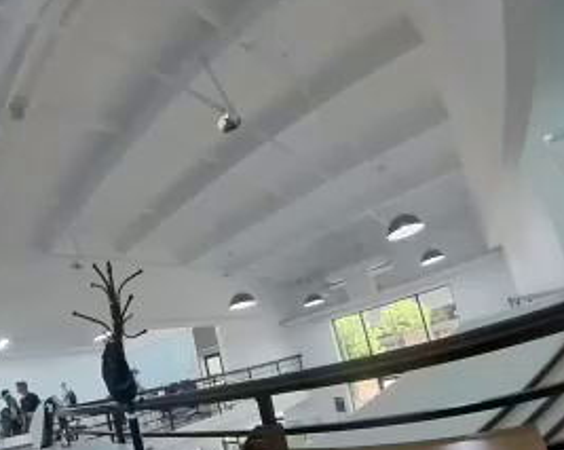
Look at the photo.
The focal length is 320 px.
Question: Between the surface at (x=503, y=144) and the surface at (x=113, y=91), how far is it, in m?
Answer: ~3.438m

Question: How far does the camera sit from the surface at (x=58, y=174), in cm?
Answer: ~339.2cm

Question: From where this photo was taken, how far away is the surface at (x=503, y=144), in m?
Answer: ~2.505m

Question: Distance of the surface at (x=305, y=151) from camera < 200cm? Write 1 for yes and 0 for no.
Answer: 0

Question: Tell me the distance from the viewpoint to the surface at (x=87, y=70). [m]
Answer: ~2.526m

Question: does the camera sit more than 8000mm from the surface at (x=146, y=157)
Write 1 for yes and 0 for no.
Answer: 0

